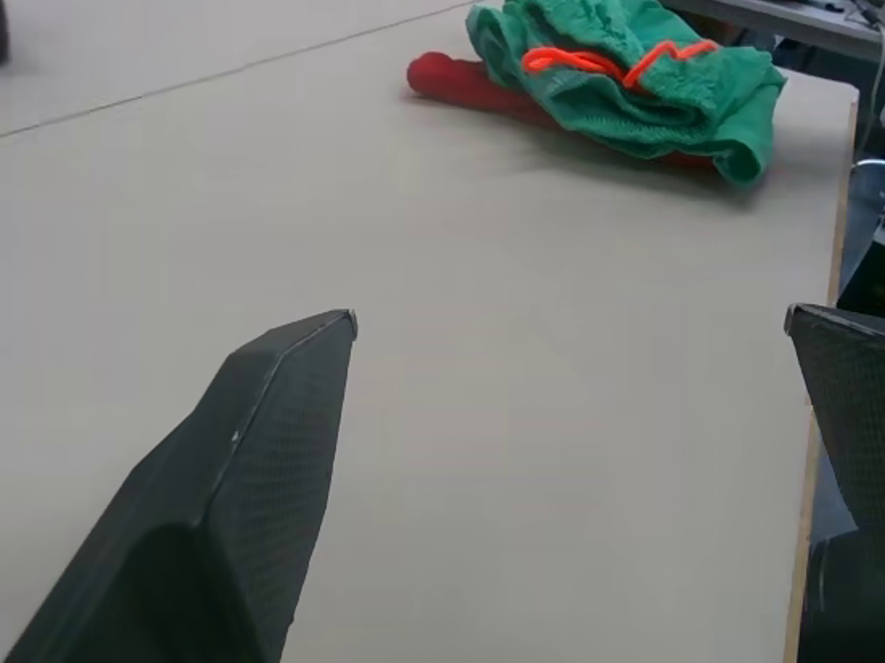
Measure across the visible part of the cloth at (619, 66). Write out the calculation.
Real size: about 18.7 cm
Edge pixels: (503, 7), (771, 145)
Size in the image = sqrt((771 - 503)^2 + (145 - 7)^2) = 301 px
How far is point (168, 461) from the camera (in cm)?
6.0
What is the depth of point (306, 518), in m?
0.076
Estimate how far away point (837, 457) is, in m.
0.087
